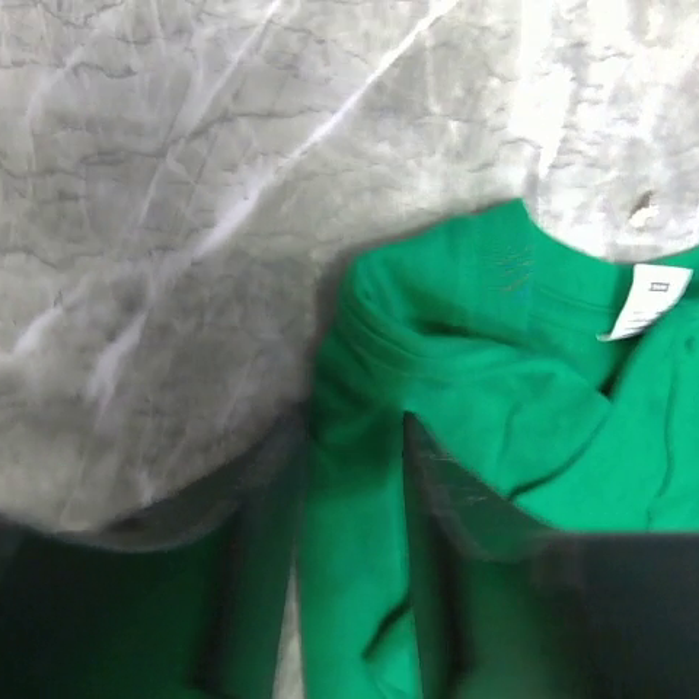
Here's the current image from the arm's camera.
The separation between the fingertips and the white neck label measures five inches.
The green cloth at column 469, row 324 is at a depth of six inches.
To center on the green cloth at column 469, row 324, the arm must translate right.
